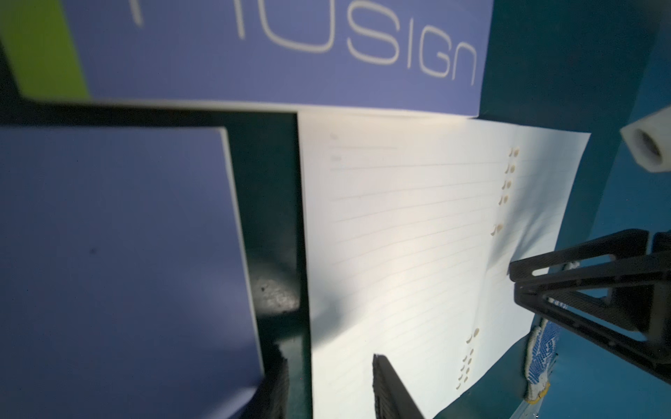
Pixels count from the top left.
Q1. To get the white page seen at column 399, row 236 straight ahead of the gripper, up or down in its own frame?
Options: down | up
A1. up

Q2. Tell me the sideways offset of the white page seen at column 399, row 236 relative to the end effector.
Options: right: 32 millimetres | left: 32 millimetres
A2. right: 32 millimetres

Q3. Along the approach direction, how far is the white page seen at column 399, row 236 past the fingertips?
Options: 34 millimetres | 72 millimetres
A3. 34 millimetres

